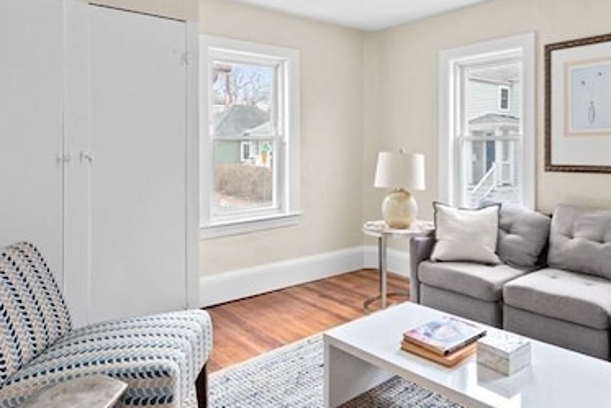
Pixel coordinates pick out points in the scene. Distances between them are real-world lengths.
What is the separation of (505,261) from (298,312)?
63.0 inches

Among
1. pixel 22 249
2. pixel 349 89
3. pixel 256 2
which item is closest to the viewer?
pixel 22 249

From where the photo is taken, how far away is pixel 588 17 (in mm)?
2944

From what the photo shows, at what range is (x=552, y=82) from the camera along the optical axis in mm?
3213

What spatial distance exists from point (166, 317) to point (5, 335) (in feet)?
1.86

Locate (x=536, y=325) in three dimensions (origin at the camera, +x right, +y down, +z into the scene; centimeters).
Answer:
(135, 71, 268)

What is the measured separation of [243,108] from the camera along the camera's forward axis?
4.19 metres

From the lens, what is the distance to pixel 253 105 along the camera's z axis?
167 inches

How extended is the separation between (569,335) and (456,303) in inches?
30.7

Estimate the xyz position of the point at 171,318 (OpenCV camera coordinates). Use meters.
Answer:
(-0.57, 0.49, 2.33)

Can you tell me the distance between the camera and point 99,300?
299cm

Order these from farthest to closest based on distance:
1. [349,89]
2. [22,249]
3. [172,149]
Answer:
1. [349,89]
2. [172,149]
3. [22,249]

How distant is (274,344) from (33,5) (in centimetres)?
235

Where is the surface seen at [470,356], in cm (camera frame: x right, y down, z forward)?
(72, 65, 205)

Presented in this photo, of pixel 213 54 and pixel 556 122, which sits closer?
pixel 556 122

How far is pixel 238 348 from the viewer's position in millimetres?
3253

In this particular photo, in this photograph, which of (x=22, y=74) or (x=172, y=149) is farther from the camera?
(x=172, y=149)

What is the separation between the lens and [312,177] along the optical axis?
458 centimetres

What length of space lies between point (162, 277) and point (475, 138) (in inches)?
104

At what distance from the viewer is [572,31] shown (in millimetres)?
3053

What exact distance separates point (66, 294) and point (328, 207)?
7.86 feet

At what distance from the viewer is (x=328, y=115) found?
15.1ft
